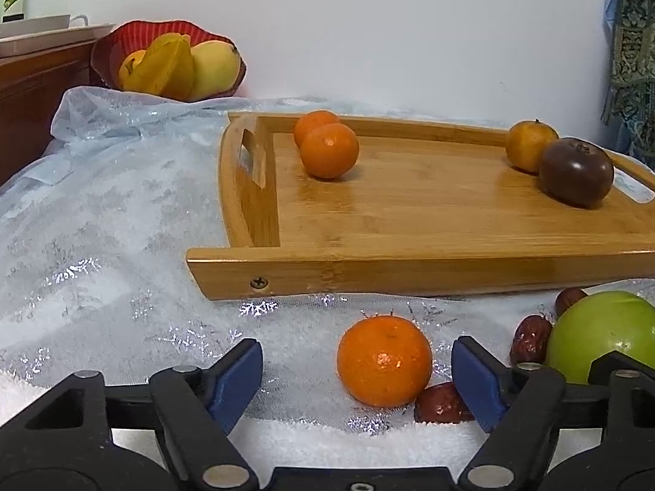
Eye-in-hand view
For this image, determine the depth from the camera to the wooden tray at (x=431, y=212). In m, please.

0.30 m

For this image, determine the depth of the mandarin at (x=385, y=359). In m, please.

0.15 m

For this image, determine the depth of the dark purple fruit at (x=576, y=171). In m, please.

0.32 m

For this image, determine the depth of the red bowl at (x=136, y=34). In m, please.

0.56 m

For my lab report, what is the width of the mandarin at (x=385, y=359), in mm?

34 mm

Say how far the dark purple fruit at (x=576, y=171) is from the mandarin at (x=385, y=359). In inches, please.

10 in

